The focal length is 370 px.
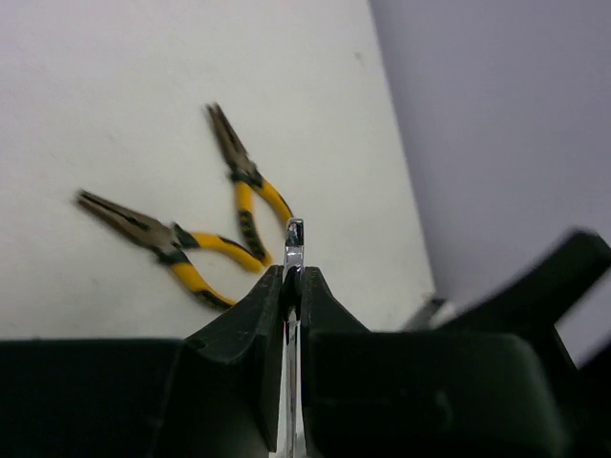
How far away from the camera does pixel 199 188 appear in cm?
32.3

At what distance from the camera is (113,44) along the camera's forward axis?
0.278 meters

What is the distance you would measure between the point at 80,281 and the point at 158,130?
0.132 meters

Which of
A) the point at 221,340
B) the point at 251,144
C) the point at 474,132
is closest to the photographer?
the point at 221,340

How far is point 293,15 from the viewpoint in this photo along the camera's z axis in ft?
1.565

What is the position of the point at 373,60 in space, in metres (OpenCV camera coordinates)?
(0.116, -0.308, 0.658)

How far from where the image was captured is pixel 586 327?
649 mm

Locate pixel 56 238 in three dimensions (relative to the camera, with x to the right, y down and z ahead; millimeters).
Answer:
(-158, 3, 231)

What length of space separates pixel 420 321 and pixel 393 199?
220 millimetres

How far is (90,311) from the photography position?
9.48 inches

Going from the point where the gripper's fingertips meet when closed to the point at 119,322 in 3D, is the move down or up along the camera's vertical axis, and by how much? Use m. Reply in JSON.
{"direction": "down", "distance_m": 0.044}

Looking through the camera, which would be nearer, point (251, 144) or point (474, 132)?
point (251, 144)

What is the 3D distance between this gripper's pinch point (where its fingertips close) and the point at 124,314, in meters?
0.168

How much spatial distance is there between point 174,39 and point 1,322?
0.838 feet

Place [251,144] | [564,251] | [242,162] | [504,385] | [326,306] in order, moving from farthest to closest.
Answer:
[251,144] > [242,162] > [564,251] > [326,306] > [504,385]

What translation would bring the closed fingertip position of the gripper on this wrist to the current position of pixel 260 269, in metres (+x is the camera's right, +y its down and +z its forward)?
(-0.039, 0.017, 0.202)

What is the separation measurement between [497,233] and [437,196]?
0.129 meters

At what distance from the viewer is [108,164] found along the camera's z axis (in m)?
0.263

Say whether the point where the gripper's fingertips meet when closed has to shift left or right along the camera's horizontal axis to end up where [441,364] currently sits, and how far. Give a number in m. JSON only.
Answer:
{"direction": "right", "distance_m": 0.018}

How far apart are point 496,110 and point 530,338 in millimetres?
589

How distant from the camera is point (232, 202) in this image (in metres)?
0.351

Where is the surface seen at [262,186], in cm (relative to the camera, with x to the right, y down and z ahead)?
(-4.5, -4.7, 36.9)

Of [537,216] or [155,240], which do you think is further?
[537,216]

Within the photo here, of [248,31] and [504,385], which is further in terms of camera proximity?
[248,31]

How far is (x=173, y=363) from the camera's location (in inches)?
1.54

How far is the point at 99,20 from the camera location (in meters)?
0.273

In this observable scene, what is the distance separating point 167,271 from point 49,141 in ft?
0.385
